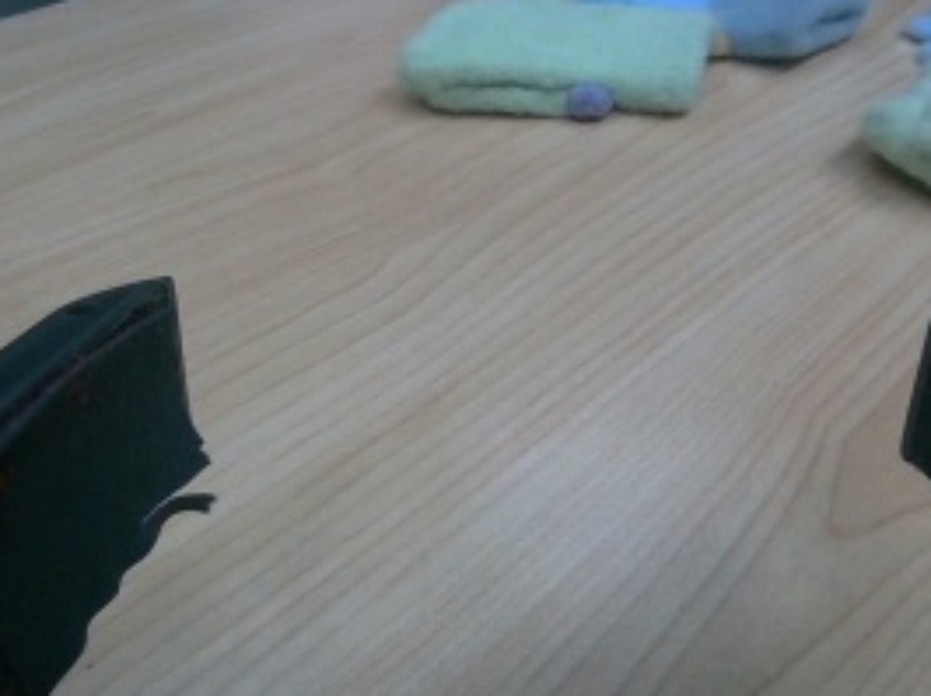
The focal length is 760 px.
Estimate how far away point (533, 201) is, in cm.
23.5
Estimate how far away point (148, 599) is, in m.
0.140
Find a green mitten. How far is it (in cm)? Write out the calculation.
Location: (516, 54)
Edges: (404, 47), (704, 64)
Size in pixels = sqrt((704 - 404)^2 + (64 - 47)^2) = 300 px
True size: about 10.8 cm
Depth = focal length * true size / size in pixels = 760 * 10.8 / 300 = 27.4 cm
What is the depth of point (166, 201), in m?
0.251
